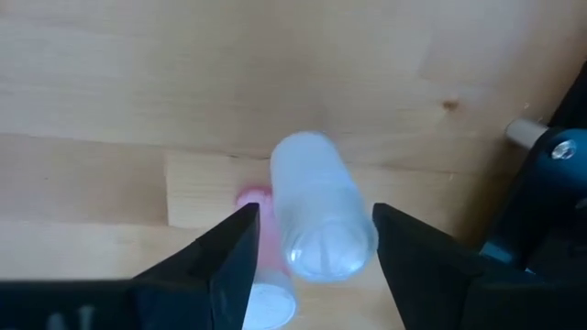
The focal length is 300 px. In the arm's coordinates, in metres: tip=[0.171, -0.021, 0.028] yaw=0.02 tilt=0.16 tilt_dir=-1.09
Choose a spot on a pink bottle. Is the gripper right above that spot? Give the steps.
Pink bottle: pixel (258, 276)
Spot straight below the gripper: (320, 212)
Error right in the image ≈ -0.023 m
Error up in the image ≈ -0.011 m
Image right, in the arm's axes = (cos(yaw), sin(yaw)) = (cos(0.02), sin(0.02)) = (1.000, 0.020)
Image up, in the arm's axes = (-sin(yaw), cos(yaw)) = (-0.020, 1.000)
Move = error right * image right + error up * image up = -0.023 * (1.000, 0.020) + (-0.011) * (-0.020, 1.000) = (-0.023, -0.011) m
Target = tip + move = (0.171, -0.021) + (-0.023, -0.011) = (0.148, -0.032) m
Length of the move = sqrt((-0.023)^2 + (-0.011)^2) = 0.025 m
Lined up (within 0.02 m)? 0.025 >= 0.02, so no
